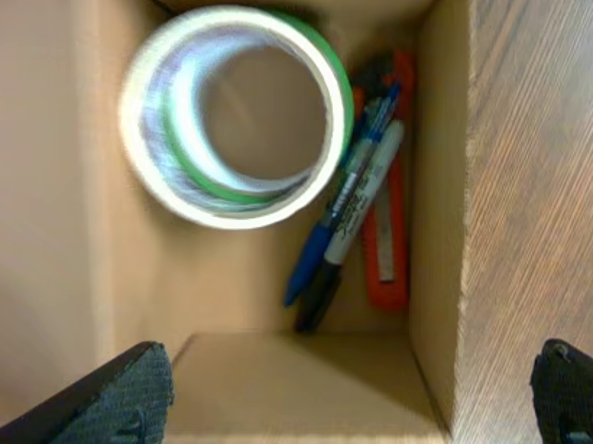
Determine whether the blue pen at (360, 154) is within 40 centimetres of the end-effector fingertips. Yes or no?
yes

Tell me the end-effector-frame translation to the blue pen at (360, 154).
0.4 centimetres right, 2.1 centimetres down, 17.2 centimetres forward

